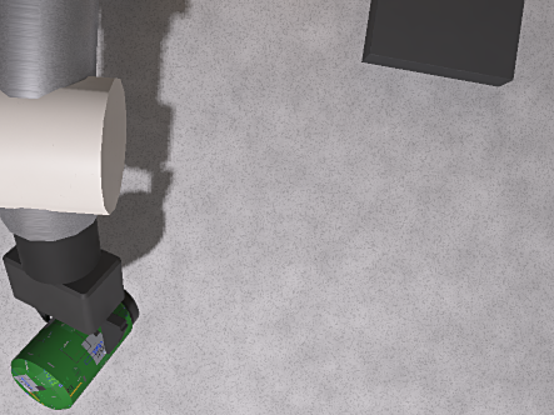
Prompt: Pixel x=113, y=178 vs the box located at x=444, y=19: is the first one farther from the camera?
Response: Nope.

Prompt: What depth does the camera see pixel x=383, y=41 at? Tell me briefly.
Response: Maybe 828 millimetres.

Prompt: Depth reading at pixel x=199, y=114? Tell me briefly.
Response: Pixel x=199, y=114 sits about 844 millimetres away.

